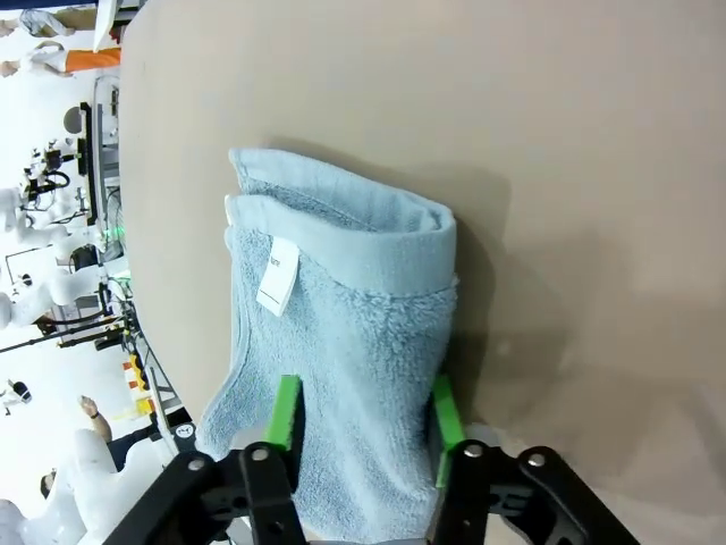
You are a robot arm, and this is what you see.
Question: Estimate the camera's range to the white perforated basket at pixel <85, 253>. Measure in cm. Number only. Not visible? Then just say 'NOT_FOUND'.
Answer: NOT_FOUND

